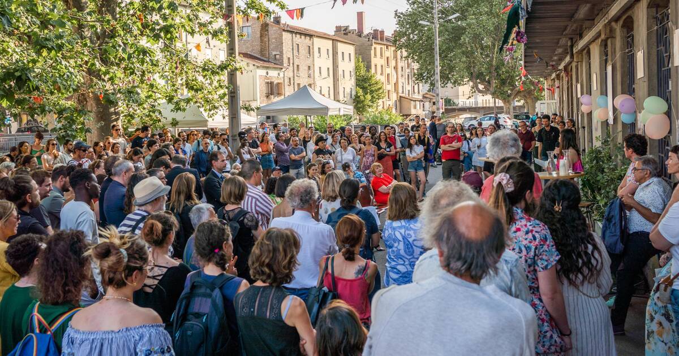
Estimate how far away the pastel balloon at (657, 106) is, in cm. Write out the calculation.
Opposite edges: (643, 105), (668, 105)
Actual size ≈ 30.4 cm
Size in the image = 668 − 643 = 25 px
Focal length ≈ 660 px
Distance = focal length × actual size ÷ size in the image = 660 × 30.4 ÷ 25 = 802.6 cm
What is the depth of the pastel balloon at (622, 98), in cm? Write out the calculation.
Opposite edges: (613, 105), (631, 95)
Actual size ≈ 31.3 cm
Size in the image = √((631 − 613)² + (105 − 95)²) = 21 px
Distance = focal length × actual size ÷ size in the image = 660 × 31.3 ÷ 21 = 983.7 cm
